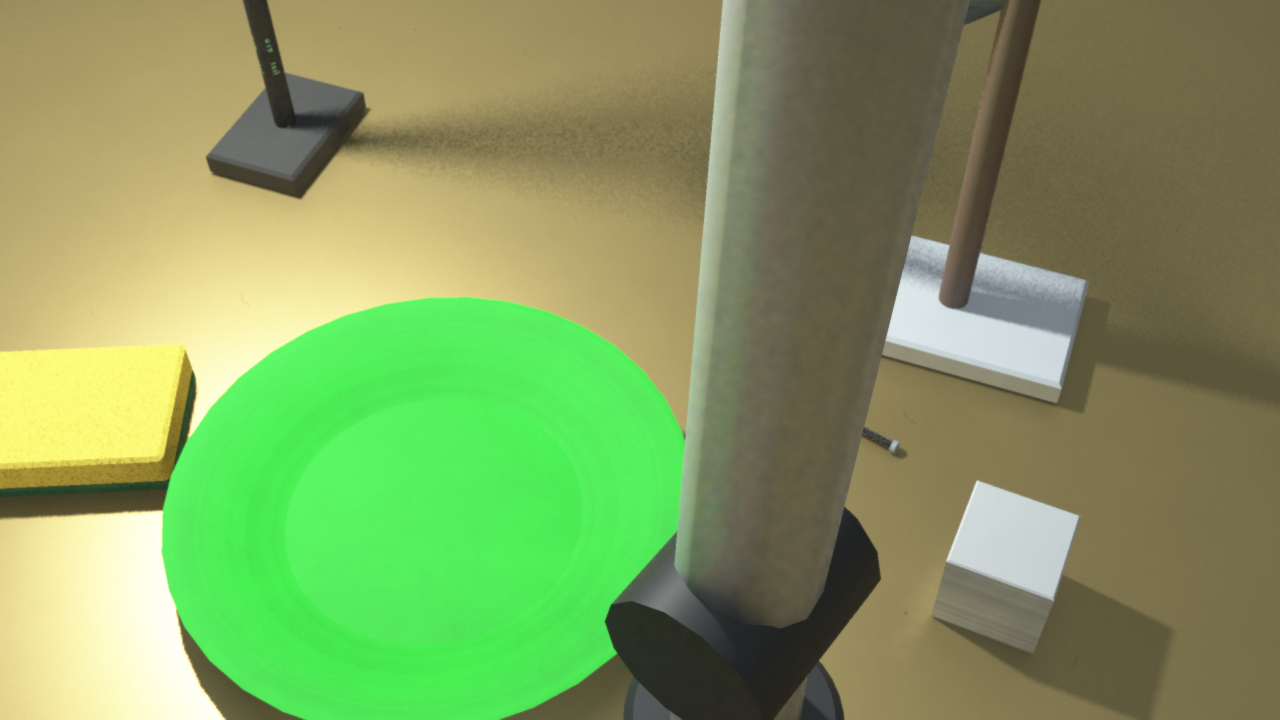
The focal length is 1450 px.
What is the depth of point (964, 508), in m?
0.680
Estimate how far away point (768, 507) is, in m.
0.416
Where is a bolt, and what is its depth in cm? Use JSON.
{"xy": [882, 440], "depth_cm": 70.1}
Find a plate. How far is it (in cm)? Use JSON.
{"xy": [421, 512], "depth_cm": 67.6}
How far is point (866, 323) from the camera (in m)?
0.361
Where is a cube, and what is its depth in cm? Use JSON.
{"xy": [1005, 566], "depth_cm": 60.5}
